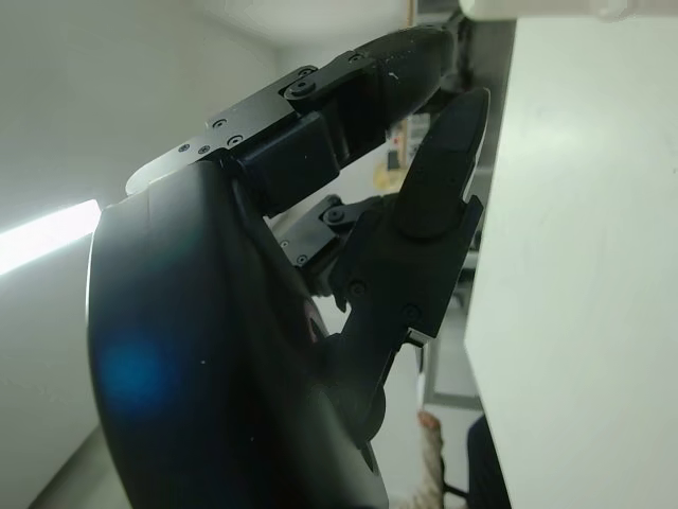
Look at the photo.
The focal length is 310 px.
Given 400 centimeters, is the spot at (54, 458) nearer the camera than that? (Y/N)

Y

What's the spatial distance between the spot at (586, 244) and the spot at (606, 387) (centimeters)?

14.4

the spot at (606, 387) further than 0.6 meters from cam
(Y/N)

N

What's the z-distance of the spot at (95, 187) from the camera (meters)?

2.047

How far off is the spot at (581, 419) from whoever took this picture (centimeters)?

33.8

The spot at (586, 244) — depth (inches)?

13.2

